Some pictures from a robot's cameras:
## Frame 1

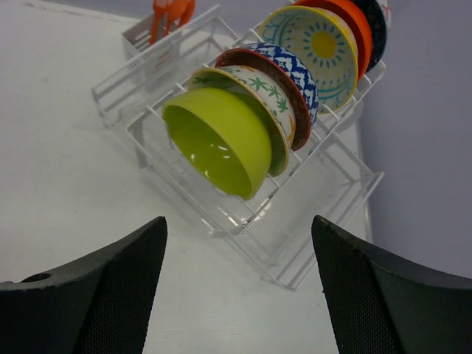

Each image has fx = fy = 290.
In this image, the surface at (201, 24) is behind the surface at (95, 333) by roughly 0.404 metres.
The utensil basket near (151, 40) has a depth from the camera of 0.454 metres.
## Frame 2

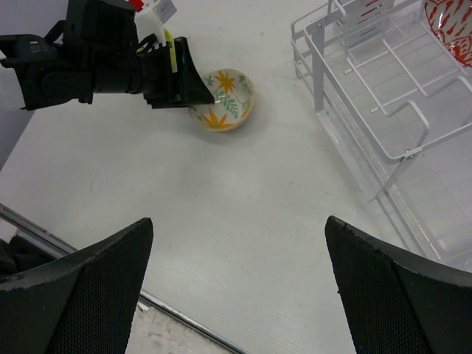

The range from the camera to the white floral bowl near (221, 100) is 0.546 metres.
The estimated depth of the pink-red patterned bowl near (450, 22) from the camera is 0.252 metres.
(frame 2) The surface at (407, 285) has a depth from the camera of 0.074 metres.
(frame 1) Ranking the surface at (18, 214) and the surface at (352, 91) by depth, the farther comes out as the surface at (18, 214).
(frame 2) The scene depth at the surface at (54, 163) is 0.629 metres.
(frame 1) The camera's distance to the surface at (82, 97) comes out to 0.507 metres.
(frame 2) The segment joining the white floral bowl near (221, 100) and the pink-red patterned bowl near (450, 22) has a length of 0.368 metres.
